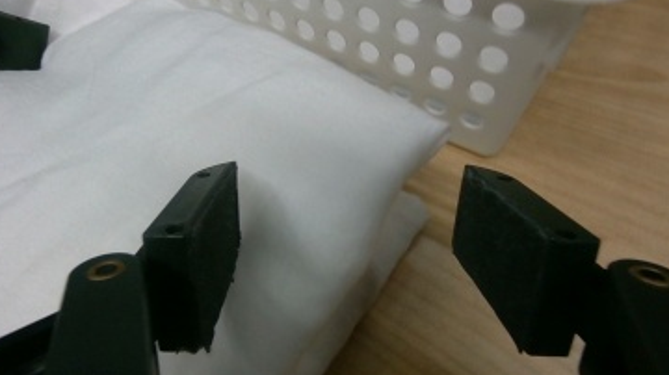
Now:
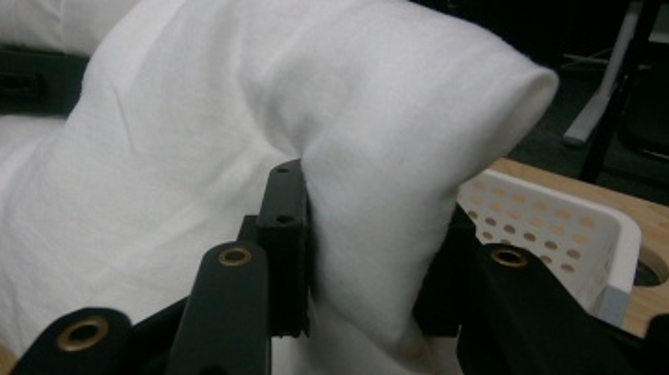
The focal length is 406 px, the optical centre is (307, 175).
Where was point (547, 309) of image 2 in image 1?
on the gripper
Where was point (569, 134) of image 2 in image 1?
out of view
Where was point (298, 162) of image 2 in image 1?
moved
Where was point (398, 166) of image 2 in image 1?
moved
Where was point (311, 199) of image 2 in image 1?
moved
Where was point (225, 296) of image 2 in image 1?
on the gripper
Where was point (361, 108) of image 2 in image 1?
moved
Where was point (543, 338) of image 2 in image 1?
on the gripper
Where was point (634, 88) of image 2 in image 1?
out of view
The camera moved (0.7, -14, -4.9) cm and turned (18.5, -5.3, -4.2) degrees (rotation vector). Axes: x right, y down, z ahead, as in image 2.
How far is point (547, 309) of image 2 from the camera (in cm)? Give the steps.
Same point in image 1: it moves with the camera, so can't triangulate
Depth by eye ≈ 5.8 cm
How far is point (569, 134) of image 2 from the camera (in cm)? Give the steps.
Same point in image 1: out of view, so can't triangulate
Depth by eye ≈ 140.6 cm
